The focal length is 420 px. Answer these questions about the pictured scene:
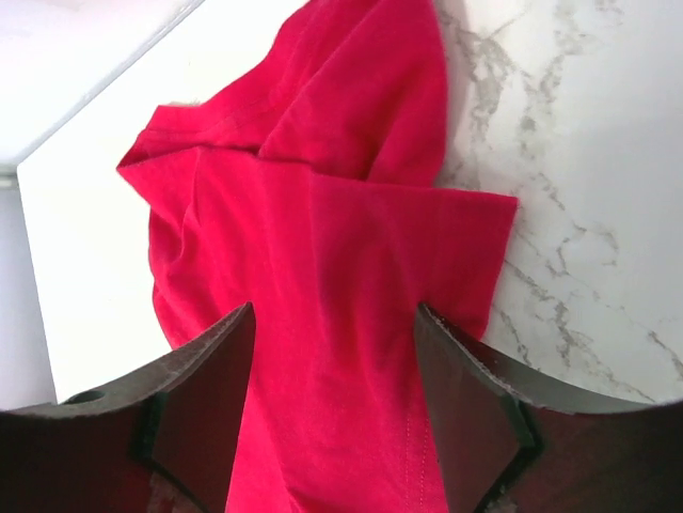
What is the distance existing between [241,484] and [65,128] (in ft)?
1.204

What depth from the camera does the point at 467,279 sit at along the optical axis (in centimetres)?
13.4

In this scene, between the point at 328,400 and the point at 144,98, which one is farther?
the point at 144,98

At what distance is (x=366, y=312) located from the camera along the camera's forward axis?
0.500 ft

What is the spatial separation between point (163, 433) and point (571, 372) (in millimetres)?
112

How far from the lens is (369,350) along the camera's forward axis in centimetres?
15.3

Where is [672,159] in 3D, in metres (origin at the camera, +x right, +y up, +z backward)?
(0.081, 0.024, -0.100)

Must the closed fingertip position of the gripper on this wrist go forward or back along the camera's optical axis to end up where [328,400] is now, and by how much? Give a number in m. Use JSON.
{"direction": "forward", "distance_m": 0.024}

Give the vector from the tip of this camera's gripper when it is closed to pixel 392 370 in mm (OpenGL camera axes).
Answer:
(21, -20, -1)

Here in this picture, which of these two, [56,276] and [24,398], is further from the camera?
[24,398]

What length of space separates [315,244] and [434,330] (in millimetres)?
60

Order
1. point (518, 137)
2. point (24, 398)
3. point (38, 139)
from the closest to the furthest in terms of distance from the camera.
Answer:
point (518, 137), point (38, 139), point (24, 398)

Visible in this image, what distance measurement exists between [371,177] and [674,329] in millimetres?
96

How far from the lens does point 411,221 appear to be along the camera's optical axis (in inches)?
5.41

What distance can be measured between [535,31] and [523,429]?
10.8cm

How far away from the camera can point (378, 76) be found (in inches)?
5.63

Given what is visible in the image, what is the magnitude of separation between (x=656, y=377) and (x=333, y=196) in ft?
0.361

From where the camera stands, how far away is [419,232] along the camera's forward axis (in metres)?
0.137

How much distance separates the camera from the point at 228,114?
20.4 cm

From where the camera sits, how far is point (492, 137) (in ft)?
0.422

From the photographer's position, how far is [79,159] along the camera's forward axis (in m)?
0.385

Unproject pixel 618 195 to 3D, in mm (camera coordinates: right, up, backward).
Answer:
(73, 16, -109)

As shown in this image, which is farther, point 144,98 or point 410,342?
point 144,98

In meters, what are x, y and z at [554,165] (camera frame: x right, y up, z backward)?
(0.061, 0.026, -0.118)

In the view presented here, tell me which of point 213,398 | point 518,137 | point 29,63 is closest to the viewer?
point 213,398

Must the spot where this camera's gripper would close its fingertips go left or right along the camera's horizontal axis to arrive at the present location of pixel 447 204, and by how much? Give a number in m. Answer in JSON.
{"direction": "right", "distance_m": 0.036}

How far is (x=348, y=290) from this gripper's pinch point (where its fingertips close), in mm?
13
